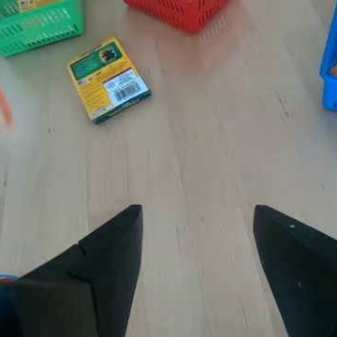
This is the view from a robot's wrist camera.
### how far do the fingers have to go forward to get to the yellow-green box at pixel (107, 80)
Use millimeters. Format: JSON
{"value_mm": 268}

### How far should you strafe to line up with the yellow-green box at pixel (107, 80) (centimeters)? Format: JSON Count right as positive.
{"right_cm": -8.7}

